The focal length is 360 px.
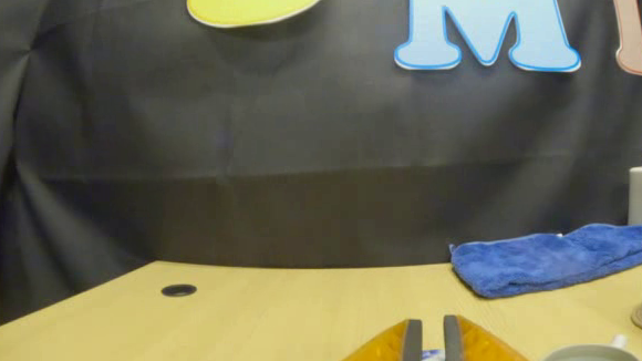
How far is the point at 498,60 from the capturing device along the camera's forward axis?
21.79 inches

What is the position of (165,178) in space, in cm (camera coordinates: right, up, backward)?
(-30.3, 0.1, -63.5)

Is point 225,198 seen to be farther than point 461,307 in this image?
Yes

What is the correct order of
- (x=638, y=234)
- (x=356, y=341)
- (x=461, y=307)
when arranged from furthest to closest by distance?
(x=638, y=234), (x=461, y=307), (x=356, y=341)

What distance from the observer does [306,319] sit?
40.2cm

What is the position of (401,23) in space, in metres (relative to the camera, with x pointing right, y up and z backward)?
(0.130, 0.322, -0.572)

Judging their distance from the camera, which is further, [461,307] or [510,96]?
[510,96]

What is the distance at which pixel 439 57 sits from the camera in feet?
1.853

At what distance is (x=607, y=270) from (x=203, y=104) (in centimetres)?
74.3

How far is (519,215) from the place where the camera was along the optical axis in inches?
22.40

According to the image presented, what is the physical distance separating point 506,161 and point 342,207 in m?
0.307

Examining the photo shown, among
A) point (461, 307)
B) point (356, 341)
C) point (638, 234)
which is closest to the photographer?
point (356, 341)

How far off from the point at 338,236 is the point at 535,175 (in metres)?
0.382

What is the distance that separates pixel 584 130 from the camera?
0.541 m

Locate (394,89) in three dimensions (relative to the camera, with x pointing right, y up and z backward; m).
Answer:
(0.121, 0.178, -0.579)

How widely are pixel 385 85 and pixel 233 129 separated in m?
0.281

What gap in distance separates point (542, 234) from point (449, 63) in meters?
0.408

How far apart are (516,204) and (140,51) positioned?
32.43 inches

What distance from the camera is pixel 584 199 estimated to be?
21.68 inches

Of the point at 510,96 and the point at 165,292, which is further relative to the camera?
the point at 510,96

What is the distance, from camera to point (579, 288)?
0.365 m

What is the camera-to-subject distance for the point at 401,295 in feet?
1.523

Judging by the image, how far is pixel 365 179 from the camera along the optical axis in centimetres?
59.3
